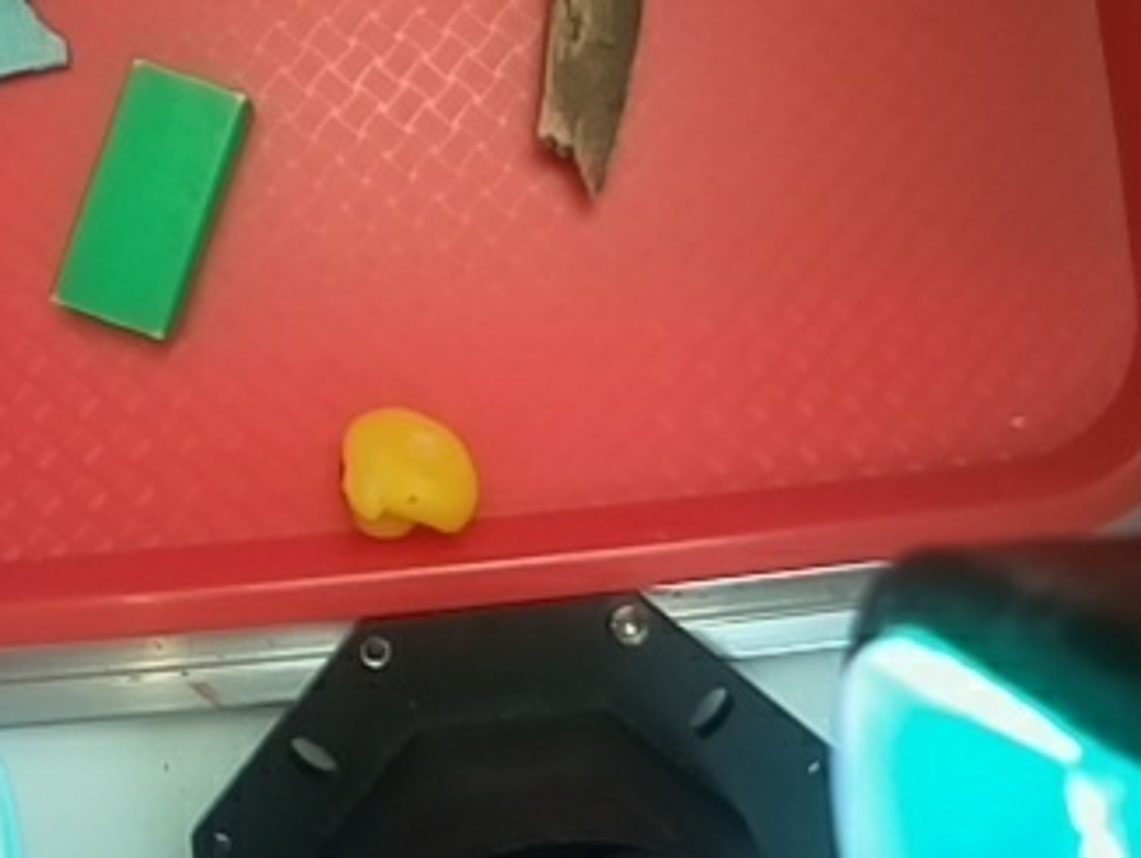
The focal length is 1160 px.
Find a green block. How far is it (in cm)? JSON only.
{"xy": [148, 201], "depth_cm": 26.9}
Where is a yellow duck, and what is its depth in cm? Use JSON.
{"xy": [411, 471], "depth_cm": 26.0}
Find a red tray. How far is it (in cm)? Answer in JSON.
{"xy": [883, 478], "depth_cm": 27.7}
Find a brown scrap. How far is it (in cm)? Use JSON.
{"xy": [589, 50], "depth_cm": 27.3}
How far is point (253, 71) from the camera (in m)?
0.28
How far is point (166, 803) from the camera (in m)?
0.27
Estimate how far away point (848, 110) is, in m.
0.28
